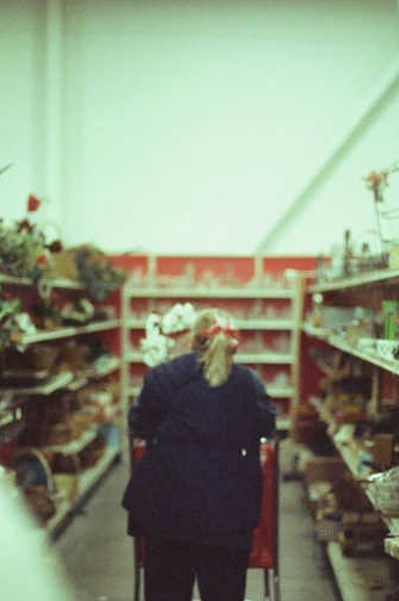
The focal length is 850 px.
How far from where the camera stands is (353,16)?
10.2 m

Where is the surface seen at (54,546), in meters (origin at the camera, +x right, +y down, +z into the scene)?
(-1.04, 1.76, 6.00)

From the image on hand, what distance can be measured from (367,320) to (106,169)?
5.81 meters

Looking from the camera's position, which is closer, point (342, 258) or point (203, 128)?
point (342, 258)

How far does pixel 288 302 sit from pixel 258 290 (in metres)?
0.46

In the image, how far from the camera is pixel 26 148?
10.1 m

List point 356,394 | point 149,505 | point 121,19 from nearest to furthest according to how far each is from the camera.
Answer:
1. point 149,505
2. point 356,394
3. point 121,19

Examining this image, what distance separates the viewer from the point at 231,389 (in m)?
3.51

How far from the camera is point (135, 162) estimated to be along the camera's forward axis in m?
10.5

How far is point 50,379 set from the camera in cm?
616

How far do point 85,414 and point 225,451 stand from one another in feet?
14.5

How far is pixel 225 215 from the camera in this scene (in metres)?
10.6

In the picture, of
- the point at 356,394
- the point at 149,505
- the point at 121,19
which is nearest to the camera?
the point at 149,505

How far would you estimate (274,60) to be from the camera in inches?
405

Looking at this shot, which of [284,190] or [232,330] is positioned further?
[284,190]

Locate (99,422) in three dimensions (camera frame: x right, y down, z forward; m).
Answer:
(-1.00, 1.22, 8.45)

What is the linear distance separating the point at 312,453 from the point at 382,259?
3295 millimetres

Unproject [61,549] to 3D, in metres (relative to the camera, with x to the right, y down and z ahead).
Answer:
(-0.98, 1.77, 5.98)

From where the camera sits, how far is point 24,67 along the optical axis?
10.1 metres

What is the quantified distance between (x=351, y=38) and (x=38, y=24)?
12.1 ft

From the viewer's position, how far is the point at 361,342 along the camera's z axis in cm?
498

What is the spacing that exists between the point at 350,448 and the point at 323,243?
540cm
